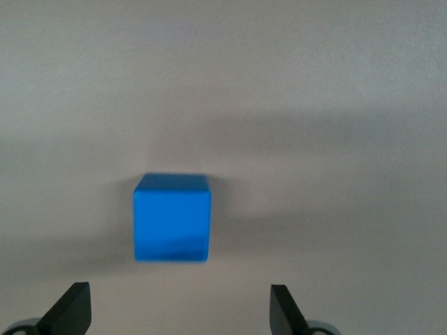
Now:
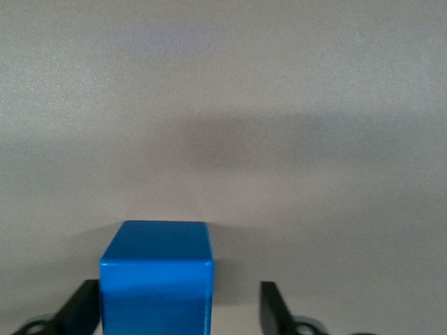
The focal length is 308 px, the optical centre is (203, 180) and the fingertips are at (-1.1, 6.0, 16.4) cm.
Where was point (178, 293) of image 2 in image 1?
[187, 214]
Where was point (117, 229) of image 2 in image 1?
[140, 178]
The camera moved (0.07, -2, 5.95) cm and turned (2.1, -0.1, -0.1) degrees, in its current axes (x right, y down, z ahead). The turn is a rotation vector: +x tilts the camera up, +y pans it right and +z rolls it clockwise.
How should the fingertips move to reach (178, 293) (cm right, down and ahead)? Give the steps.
Same point in image 1: (187, 214)
Lens distortion: small
Corrected for the turn = (187, 214) rotated by (-2.1, 0.1, 0.1) degrees = (187, 225)
Disparity in y = 225 - 293 = -68 px
Pixels from centre = 225 - 180 = 45 px
Depth = (focal length × move down - pixels from centre × move ahead) / disparity = (308 × (-2) - 45 × 5.95) / (-68) = (-616 - 267.75) / (-68) = -883.75 / (-68) = 13.0 cm
Right of the camera = (x - centre x) × depth / focal length = (178 - 203) × 13.0 / 308 = -1.1 cm
Down from the camera = (y - centre y) × depth / focal length = (293 - 180) × 13.0 / 308 = 4.8 cm
From the fingertips = (right, down, depth) - fingertips = (-1.1, 4.8, 13.0) - (-1.1, 6.0, 16.4) = (0.0, -1.2, -3.4) cm
Between the fingers? maybe
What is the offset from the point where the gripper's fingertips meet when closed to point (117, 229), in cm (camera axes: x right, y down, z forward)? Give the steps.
Same point in image 1: (140, 178)
Lens distortion: small
Corrected for the turn = (140, 178) rotated by (-2.1, 0.1, 0.1) degrees = (141, 189)
Disparity in y = 189 - 229 = -40 px
Pixels from centre = 189 - 180 = 9 px
Depth = (focal length × move down - pixels from centre × move ahead) / disparity = (308 × (-2) - 9 × 5.95) / (-40) = (-616 - 53.55) / (-40) = -669.55 / (-40) = 16.7 cm
Right of the camera = (x - centre x) × depth / focal length = (117 - 203) × 16.7 / 308 = -4.7 cm
Down from the camera = (y - centre y) × depth / focal length = (229 - 180) × 16.7 / 308 = 2.7 cm
From the fingertips = (right, down, depth) - fingertips = (-4.7, 2.7, 16.7) - (-1.1, 6.0, 16.4) = (-3.6, -3.3, 0.3) cm
Between the fingers? no
